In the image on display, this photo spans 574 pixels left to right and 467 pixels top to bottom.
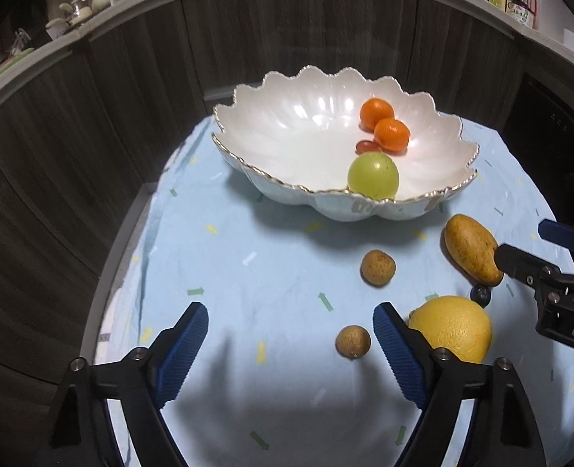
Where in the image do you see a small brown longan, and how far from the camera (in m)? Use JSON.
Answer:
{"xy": [353, 341], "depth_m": 0.136}

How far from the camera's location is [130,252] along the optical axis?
78.7 cm

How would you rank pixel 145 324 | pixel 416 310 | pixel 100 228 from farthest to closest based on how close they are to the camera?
pixel 100 228 → pixel 145 324 → pixel 416 310

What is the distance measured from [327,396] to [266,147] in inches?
9.83

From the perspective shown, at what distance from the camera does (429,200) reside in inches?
5.69

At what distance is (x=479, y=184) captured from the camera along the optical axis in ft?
0.784

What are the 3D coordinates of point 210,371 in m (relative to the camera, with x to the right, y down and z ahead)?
(-0.054, 0.094, 0.141)

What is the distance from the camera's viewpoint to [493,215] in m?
0.209

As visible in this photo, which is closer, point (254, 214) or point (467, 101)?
point (254, 214)

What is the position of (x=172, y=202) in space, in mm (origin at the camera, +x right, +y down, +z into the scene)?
(-118, -32, 228)

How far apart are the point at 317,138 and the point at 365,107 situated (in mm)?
76

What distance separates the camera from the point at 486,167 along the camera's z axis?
26.1 cm

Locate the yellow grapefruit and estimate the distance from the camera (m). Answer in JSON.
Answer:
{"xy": [452, 327], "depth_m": 0.107}

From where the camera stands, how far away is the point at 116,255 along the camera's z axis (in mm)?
734

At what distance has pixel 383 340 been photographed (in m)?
0.094

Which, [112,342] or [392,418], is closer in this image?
[392,418]

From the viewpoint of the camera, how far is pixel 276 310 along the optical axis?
168 millimetres

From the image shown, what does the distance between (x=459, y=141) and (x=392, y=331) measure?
24.2 centimetres

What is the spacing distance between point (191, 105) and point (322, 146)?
0.551m
